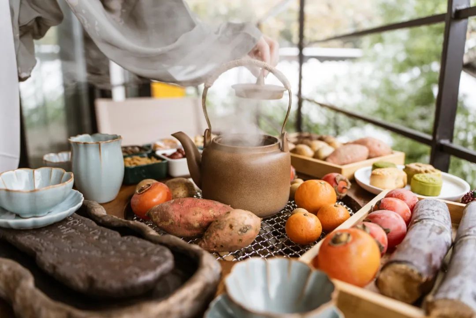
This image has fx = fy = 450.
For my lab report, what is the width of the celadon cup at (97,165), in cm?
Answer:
7.9 cm
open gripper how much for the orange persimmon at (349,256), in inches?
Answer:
2.6 in
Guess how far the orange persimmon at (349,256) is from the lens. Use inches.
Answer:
18.3 in
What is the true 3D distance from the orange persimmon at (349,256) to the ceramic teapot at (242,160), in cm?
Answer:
21.4 cm
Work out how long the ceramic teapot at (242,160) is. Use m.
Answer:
0.213 m
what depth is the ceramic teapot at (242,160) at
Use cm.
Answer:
61.8 cm
